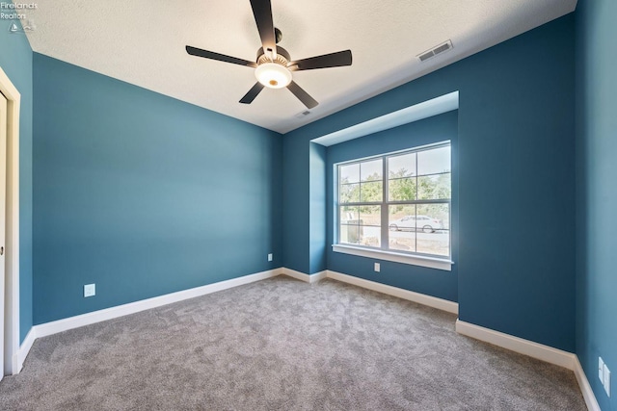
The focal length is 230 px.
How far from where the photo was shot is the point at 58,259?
2320 mm

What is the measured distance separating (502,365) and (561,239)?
112 centimetres

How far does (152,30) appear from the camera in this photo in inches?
77.9

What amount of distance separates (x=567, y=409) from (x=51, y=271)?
431 cm

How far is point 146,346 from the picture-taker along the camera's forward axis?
2.07m

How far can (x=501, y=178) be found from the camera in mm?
2107

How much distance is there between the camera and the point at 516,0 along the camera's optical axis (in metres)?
1.71

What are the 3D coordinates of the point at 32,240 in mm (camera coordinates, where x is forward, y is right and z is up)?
(2178, -2627, -330)

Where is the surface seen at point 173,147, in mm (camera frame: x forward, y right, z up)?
(3133, -1853, 791)

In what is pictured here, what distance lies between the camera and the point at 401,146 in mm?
3389

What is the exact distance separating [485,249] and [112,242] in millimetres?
3979

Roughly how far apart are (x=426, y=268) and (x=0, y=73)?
14.1 ft

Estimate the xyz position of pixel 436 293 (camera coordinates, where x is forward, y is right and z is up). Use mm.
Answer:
(2932, 1636, -1123)

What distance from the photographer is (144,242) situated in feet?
9.39

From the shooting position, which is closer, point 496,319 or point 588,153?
point 588,153

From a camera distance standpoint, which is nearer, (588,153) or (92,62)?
(588,153)

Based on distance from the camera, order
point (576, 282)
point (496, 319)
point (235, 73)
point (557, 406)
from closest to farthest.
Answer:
point (557, 406), point (576, 282), point (496, 319), point (235, 73)

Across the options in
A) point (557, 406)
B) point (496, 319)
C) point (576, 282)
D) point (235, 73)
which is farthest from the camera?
point (235, 73)

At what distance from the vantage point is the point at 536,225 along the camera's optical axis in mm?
1939

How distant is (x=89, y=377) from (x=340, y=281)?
125 inches

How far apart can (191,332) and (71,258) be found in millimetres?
1483

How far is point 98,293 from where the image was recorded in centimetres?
254

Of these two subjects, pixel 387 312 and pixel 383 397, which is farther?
pixel 387 312
